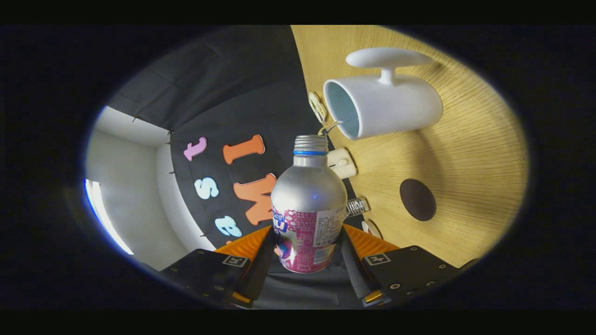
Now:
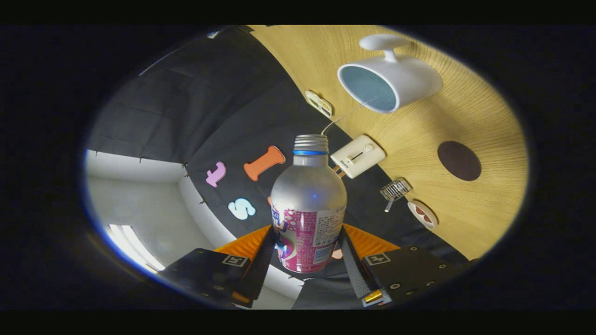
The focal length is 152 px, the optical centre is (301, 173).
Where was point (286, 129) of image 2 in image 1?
[276, 122]
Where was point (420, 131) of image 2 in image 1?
[393, 161]
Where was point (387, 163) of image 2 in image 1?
[356, 180]
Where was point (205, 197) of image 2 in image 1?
[176, 169]
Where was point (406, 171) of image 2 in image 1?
[369, 193]
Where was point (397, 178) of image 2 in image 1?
[361, 197]
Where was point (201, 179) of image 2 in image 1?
[179, 150]
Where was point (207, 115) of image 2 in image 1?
[208, 89]
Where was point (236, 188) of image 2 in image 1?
[208, 167]
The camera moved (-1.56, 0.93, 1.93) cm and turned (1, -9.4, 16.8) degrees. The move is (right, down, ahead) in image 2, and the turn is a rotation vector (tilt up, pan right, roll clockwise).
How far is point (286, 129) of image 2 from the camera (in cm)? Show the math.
In image 1: (276, 122)
Lens distortion: too large to triangulate
Estimated depth ≈ 89.7 cm
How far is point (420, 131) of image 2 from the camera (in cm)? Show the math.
In image 1: (393, 161)
Lens distortion: too large to triangulate
Estimated depth ≈ 19.0 cm
